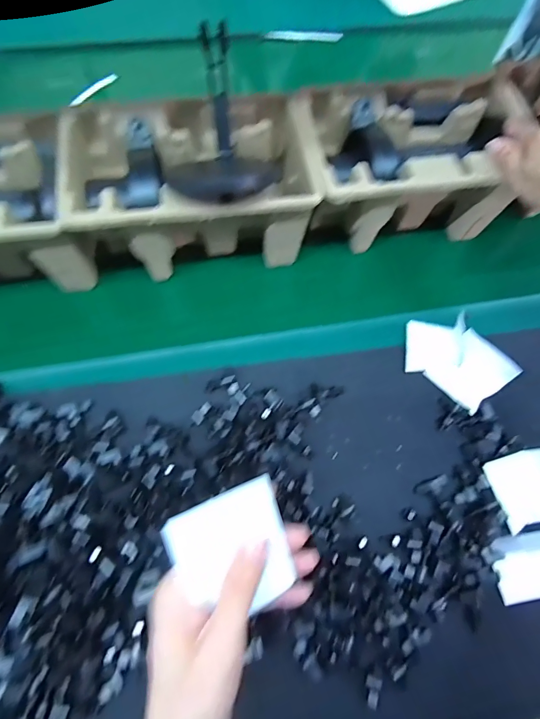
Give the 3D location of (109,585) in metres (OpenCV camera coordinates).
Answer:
(-0.118, 0.167, 0.281)

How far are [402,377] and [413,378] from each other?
0.010 m

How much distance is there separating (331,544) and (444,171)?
35.1 cm

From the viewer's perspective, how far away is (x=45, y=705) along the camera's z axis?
26.7 centimetres

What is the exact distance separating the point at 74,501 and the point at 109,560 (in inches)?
2.05

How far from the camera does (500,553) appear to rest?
0.314 m

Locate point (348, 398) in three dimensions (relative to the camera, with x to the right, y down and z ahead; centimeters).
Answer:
(7.6, 3.8, 37.1)

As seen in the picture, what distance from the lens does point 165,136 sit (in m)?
0.362

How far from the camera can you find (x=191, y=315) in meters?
0.459

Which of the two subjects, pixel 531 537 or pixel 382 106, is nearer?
pixel 531 537

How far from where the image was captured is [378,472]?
0.349 m

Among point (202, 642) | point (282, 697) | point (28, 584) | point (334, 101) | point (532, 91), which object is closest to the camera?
point (202, 642)

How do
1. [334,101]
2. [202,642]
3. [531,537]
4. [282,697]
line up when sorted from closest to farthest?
1. [202,642]
2. [282,697]
3. [531,537]
4. [334,101]

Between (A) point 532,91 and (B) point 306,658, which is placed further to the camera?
(A) point 532,91

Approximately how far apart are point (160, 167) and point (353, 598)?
41.8cm

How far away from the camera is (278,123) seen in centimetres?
38.9

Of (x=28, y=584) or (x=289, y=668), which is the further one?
(x=289, y=668)

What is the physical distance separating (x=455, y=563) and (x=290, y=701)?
0.541 ft

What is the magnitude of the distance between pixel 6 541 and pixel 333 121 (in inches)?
18.41

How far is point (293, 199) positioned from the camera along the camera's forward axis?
33.8 cm

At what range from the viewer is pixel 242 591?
0.207m

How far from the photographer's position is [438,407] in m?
0.369

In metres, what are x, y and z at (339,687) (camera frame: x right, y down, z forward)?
(0.053, 0.253, 0.294)
